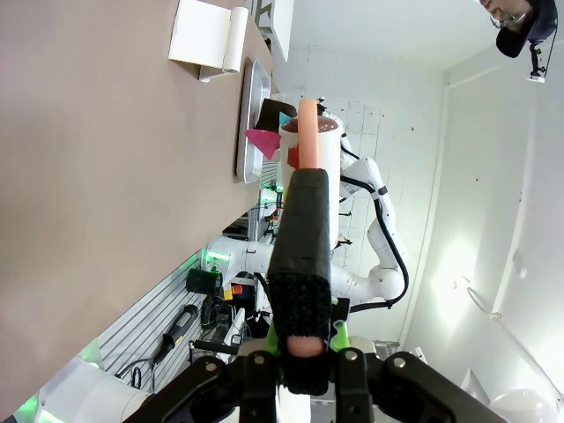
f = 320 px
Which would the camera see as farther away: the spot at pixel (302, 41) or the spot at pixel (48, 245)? the spot at pixel (302, 41)
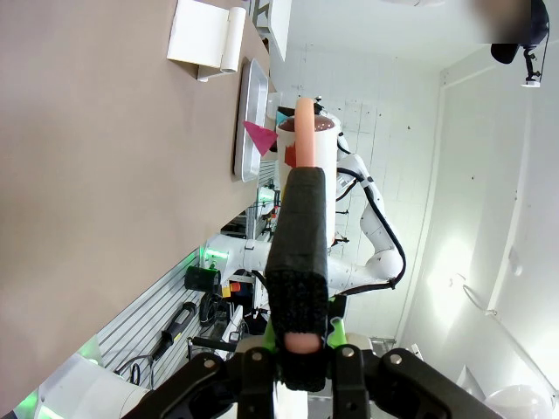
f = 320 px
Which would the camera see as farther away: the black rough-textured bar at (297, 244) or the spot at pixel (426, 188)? the spot at pixel (426, 188)
